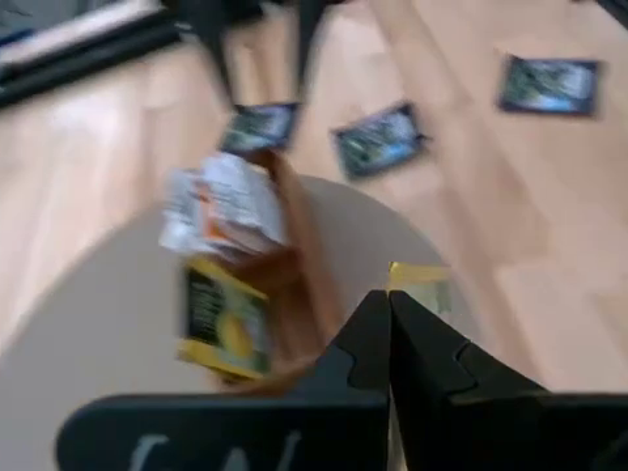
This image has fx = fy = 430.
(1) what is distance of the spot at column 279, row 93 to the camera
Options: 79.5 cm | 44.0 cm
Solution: 44.0 cm
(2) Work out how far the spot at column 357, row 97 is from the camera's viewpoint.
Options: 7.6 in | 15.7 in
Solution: 15.7 in
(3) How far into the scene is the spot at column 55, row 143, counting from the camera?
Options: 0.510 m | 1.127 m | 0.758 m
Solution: 0.510 m
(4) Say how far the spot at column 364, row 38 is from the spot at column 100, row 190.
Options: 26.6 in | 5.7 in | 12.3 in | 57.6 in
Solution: 12.3 in
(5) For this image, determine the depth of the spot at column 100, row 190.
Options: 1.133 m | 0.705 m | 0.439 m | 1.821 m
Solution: 0.439 m
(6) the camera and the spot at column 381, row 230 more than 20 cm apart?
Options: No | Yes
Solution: Yes
